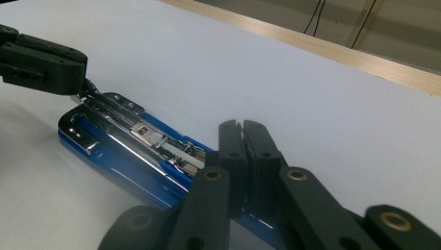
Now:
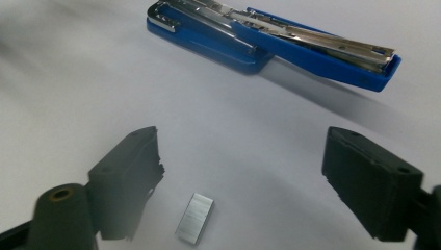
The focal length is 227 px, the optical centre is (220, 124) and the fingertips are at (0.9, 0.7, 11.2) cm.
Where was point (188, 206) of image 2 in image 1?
out of view
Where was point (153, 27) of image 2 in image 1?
[65, 141]
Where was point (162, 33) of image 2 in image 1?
[76, 151]
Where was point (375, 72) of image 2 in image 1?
out of view
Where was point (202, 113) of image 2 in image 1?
out of view
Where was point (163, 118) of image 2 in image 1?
out of view
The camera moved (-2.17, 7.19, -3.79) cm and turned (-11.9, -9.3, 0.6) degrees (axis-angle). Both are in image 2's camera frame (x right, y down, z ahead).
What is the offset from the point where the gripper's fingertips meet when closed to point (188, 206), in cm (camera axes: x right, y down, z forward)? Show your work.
In image 1: out of view, so can't triangulate
Depth by eye ≈ 13.0 cm
Right of the camera = (x - centre x) · depth / focal length = (188 - 220) · 13.0 / 227 = -1.8 cm
Down from the camera = (y - centre y) · depth / focal length = (206 - 124) · 13.0 / 227 = 4.7 cm
Offset = (right, down, depth) - fingertips = (-1.8, 4.7, 13.0) - (0.9, 0.7, 11.2) = (-2.7, 4.0, 1.8) cm
Between the fingers? no
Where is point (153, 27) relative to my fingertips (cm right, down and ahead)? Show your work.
In image 1: (65, 141)
Lens distortion: small
With the camera's turn undone = (65, 141) rotated by (11.9, 9.3, -0.6) degrees = (113, 95)
Parallax in y = 95 - 27 = 68 px
Pixels from centre = 95 - 124 = -29 px
Depth = (focal length · move down - pixels from centre · move ahead) / parallax = (227 · 7.19 - (-29) · (-3.79)) / 68 = (1632.13 - 109.91) / 68 = 1522.22 / 68 = 22.4 cm
Right of the camera = (x - centre x) · depth / focal length = (153 - 220) · 22.4 / 227 = -6.6 cm
Down from the camera = (y - centre y) · depth / focal length = (27 - 124) · 22.4 / 227 = -9.6 cm
Offset = (right, down, depth) - fingertips = (-6.6, -9.6, 22.4) - (0.9, 0.7, 11.2) = (-7.5, -10.3, 11.2) cm
Between the fingers? no
